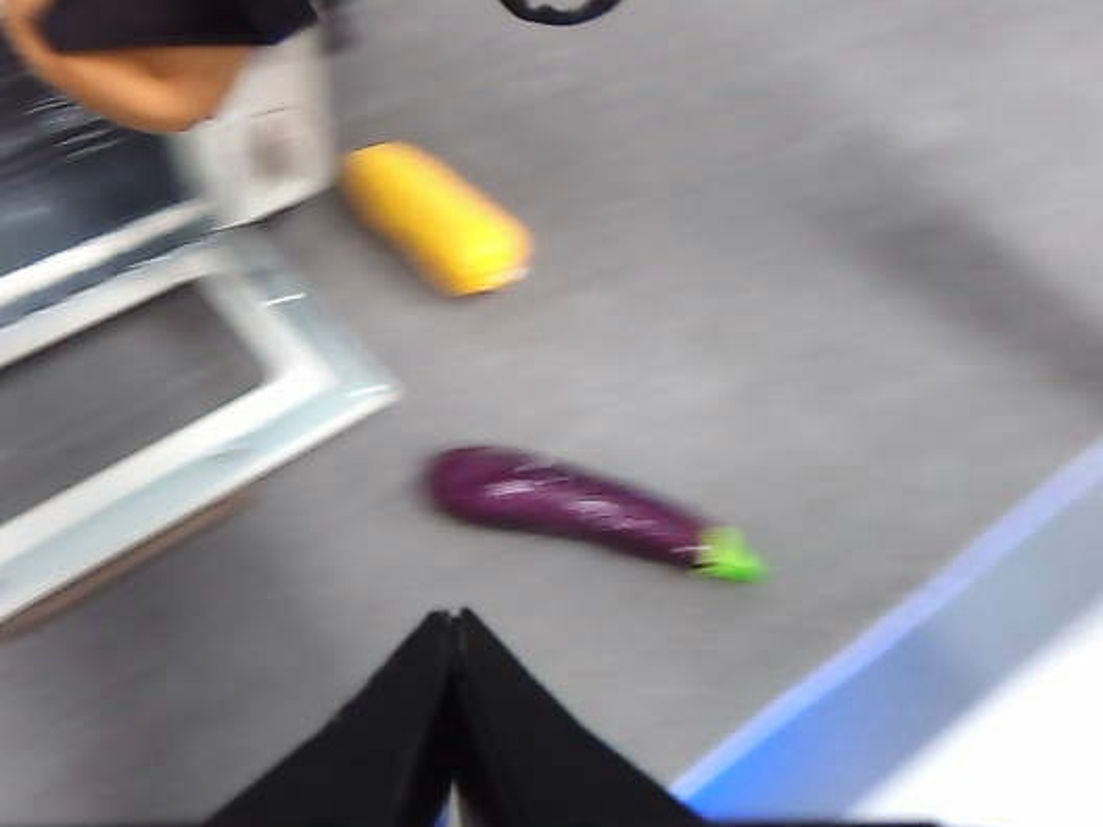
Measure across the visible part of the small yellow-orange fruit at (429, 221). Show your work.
Physical size ~ 6.0 cm
Edge pixels: (403, 256), (463, 179)
Size in the image = sqrt((463 - 403)**2 + (256 - 179)**2) = 98 px
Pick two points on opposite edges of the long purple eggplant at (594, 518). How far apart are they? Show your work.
Physical size ~ 3.5 cm
Edge pixels: (589, 543), (604, 476)
Size in the image = sqrt((604 - 589)**2 + (543 - 476)**2) = 69 px
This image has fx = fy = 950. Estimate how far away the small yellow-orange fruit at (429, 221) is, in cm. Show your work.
Depth = focal length * physical size / size in the image = 950 * 6.0 / 98 = 58.2 cm
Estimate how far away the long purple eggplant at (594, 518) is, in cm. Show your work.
Depth = focal length * physical size / size in the image = 950 * 3.5 / 69 = 48.2 cm
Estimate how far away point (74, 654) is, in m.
0.450
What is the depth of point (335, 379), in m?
0.480
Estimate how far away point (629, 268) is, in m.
0.591
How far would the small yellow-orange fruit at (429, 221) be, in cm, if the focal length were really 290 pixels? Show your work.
Depth = focal length * physical size / size in the image = 290 * 6.0 / 98 = 17.8 cm
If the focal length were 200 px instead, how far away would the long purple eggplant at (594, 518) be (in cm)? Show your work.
Depth = focal length * physical size / size in the image = 200 * 3.5 / 69 = 10.1 cm
